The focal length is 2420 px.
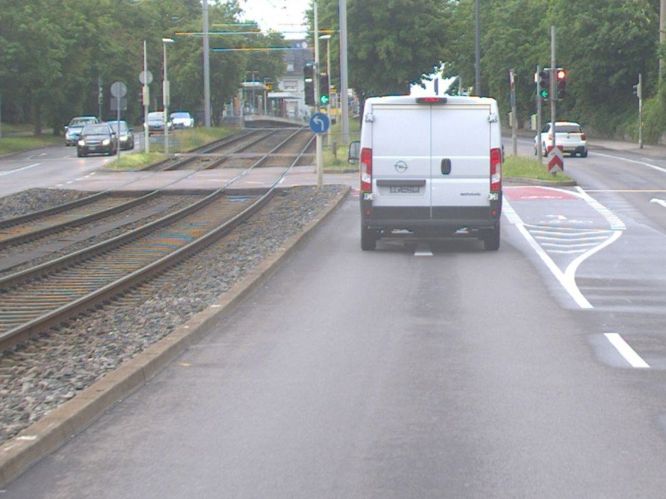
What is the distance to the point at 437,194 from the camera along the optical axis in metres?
33.5

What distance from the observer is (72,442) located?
12713 millimetres

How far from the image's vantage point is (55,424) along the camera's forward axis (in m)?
13.9

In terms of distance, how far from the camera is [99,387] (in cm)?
1583

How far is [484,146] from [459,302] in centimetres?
960

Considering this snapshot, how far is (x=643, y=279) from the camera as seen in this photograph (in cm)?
2816

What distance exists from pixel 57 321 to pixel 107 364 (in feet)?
20.6

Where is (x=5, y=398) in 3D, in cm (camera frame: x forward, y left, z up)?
(1634, 218, -99)

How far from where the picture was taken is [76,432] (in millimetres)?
13168

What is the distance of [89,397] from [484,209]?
61.6ft

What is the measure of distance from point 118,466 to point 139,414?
248 centimetres

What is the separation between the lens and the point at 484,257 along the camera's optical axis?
32792mm

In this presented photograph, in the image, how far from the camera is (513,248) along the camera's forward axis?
3405 centimetres

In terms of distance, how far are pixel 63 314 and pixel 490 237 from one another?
34.1ft

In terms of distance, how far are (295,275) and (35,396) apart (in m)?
12.9

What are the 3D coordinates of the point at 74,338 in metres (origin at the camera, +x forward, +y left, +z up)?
(21.54, 2.28, -0.78)

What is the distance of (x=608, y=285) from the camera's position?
89.7ft

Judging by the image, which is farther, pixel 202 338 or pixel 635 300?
pixel 635 300

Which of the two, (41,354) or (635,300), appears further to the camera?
(635,300)

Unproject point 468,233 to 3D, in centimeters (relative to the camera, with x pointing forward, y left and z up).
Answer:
(3453, -193, 23)
